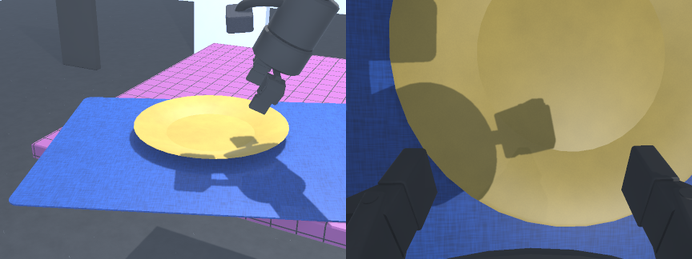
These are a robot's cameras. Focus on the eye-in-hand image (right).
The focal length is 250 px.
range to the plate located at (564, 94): 19.0 centimeters
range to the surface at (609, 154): 19.4 centimeters
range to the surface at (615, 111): 19.4 centimeters
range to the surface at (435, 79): 17.5 centimeters
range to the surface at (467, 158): 17.9 centimeters
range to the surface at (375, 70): 18.5 centimeters
